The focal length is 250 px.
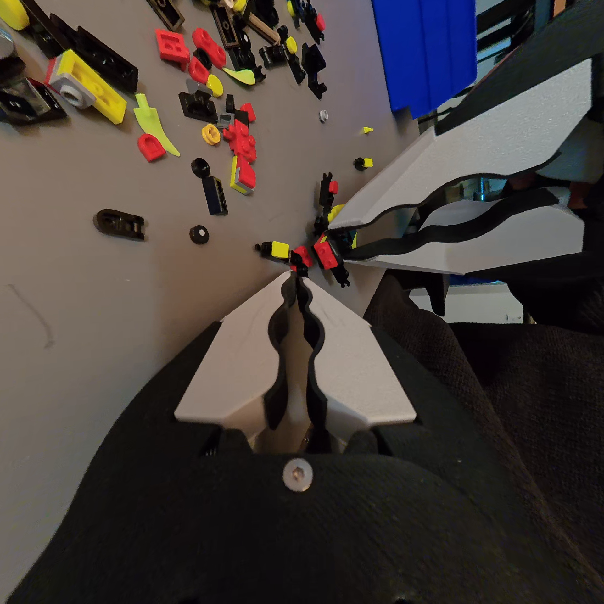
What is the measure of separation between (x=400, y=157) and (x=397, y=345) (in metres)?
0.080

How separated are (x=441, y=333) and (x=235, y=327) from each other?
238mm

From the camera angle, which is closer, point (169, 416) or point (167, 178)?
point (169, 416)

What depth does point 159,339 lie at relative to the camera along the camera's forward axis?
3.87 inches

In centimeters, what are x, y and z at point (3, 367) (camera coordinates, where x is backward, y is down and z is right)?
(-6.6, 1.7, -7.8)

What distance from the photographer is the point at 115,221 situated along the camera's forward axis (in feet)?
0.277

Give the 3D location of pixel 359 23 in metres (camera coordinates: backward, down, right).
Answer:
(-0.275, -0.302, 0.062)

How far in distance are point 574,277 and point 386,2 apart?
39.5 centimetres

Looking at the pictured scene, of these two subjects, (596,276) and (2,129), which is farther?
(596,276)

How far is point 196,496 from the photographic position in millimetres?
47

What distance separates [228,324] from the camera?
9.6cm

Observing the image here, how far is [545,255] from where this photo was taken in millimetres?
109

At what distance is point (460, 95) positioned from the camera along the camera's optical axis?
400.6cm

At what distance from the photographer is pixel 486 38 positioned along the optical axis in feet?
5.833

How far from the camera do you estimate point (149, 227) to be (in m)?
0.096

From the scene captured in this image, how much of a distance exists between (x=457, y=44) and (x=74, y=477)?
481 millimetres

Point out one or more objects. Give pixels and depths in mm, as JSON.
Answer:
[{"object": "model", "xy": [327, 256], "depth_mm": 143}, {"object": "blue bin", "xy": [425, 49], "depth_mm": 309}]
